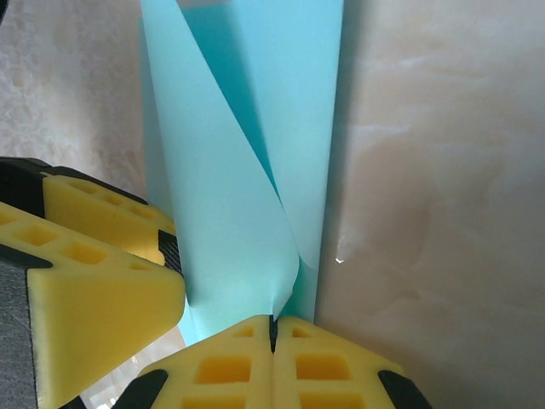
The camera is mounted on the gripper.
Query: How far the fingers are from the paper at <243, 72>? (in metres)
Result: 0.072
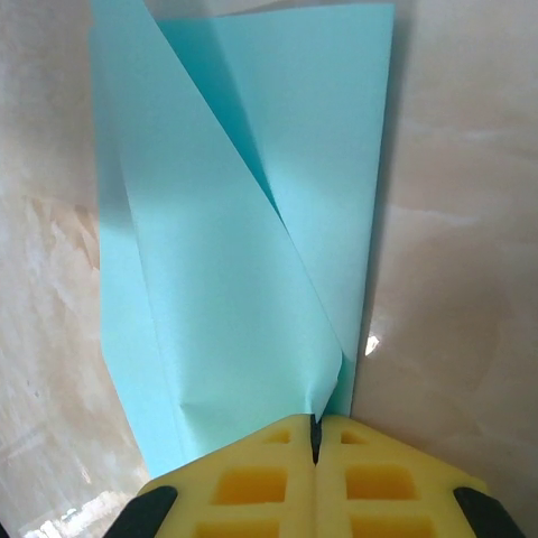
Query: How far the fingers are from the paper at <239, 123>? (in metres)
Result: 0.067
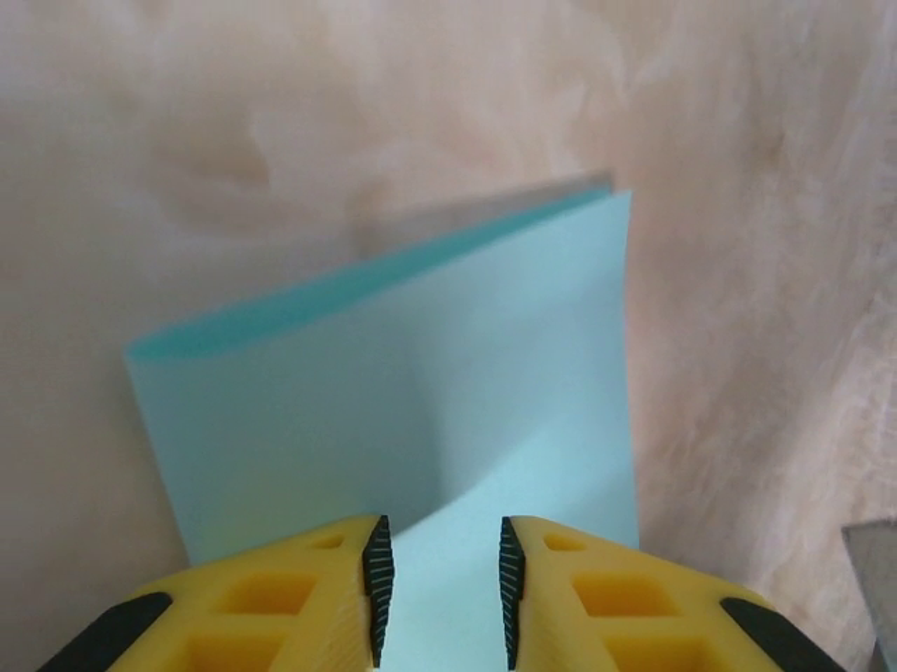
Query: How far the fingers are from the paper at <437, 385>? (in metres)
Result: 0.027
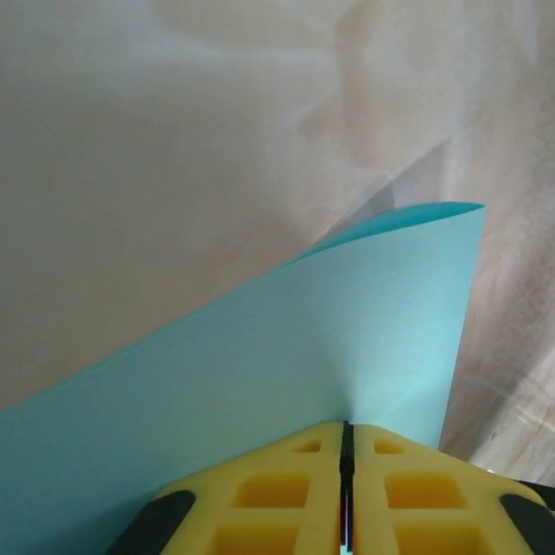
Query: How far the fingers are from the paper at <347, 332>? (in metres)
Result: 0.028
